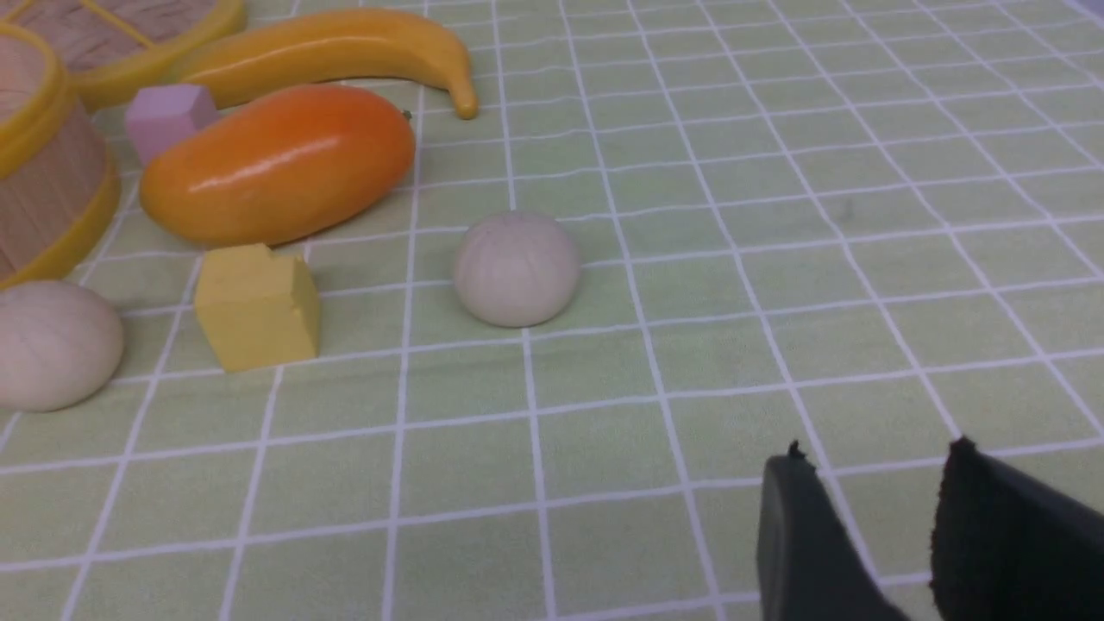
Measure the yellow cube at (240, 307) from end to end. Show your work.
Actual size ≈ 4.5 cm
Opposite edges: (196, 315), (317, 295)
Apparent size = √((317 − 196)² + (315 − 295)²) = 123 px
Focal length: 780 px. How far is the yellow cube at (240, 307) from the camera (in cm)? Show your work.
Distance = focal length × actual size / apparent size = 780 × 4.5 / 123 = 28.5 cm
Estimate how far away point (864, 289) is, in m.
0.330
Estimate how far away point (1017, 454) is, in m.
0.267
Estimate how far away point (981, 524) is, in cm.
10.1
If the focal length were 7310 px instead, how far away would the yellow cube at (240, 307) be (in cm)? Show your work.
Distance = focal length × actual size / apparent size = 7310 × 4.5 / 123 = 267.4 cm
